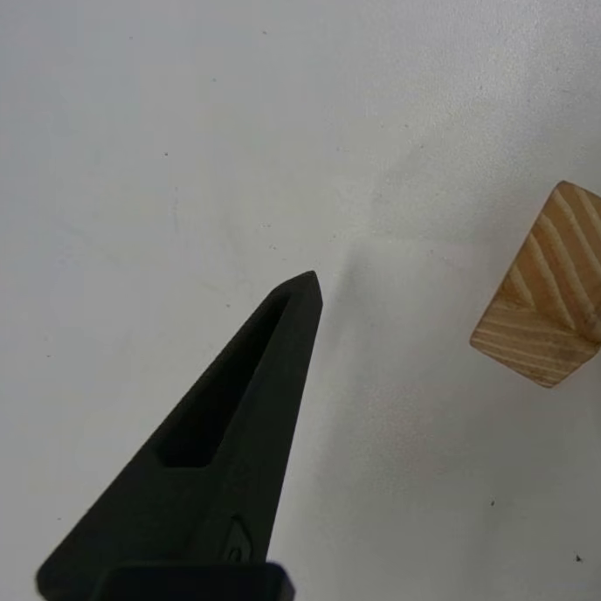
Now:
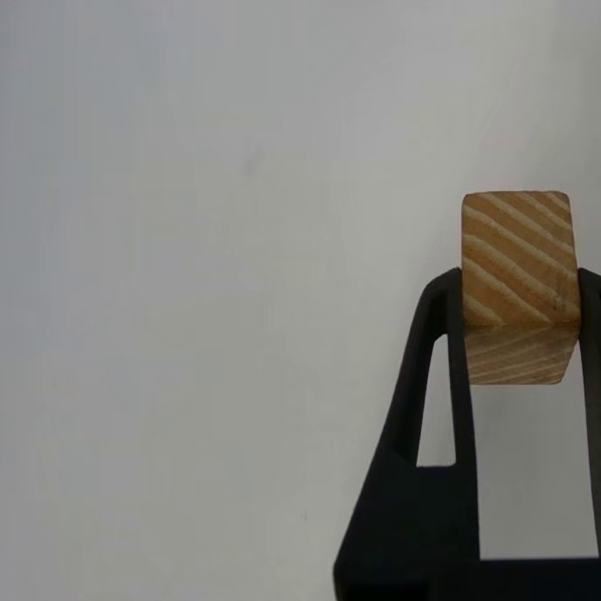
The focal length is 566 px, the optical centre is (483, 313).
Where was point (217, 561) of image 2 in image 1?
[323, 541]
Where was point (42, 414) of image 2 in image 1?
[50, 224]
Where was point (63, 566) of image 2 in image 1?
[72, 489]
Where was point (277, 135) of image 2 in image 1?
out of view
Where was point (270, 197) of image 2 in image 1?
out of view
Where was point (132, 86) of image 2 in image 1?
out of view
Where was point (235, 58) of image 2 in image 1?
out of view
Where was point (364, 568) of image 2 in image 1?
on the gripper
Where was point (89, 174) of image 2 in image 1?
out of view
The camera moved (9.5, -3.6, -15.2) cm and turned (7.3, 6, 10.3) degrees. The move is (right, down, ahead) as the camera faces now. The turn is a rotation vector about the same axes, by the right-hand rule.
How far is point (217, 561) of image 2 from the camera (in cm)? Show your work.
In image 1: (323, 541)
Lens distortion: small
Without the rotation = (323, 541) rotated by (-7.3, -6, -10.3) degrees = (299, 673)
Shift in y = 673 - 561 = 112 px
Pixels from centre = 673 - 313 = 360 px
Depth = (focal length * move down - pixels from centre * move ahead) / shift = (566 * (-3.6) - 360 * (-15.2)) / 112 = (-2037.6 - (-5472)) / 112 = 3434.4 / 112 = 30.7 cm
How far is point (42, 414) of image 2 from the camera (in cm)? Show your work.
In image 1: (50, 224)
Lens distortion: too large to triangulate
Estimated depth ~ 29.6 cm
